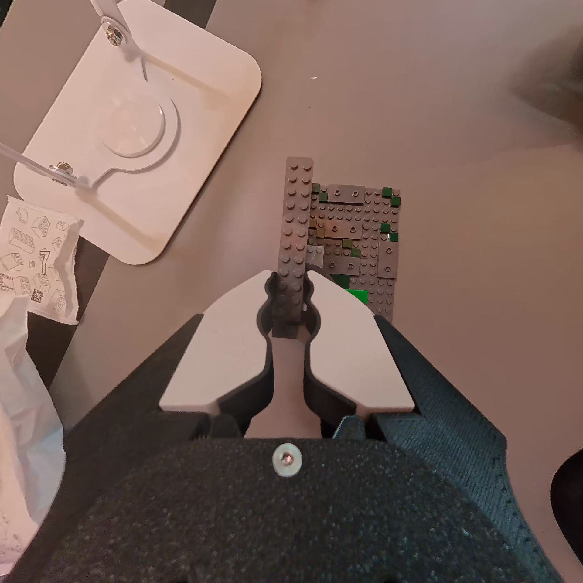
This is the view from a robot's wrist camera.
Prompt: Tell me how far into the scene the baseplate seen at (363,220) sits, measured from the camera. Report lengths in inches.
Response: Approximately 8.7 in

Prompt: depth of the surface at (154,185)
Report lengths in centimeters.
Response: Approximately 22.9 cm

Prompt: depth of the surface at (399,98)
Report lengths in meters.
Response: Approximately 0.225 m

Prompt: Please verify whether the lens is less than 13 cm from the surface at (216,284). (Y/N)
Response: N

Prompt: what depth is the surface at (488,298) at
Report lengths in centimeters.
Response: Approximately 21.6 cm

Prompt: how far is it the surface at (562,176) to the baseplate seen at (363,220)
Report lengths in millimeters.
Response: Approximately 179 mm

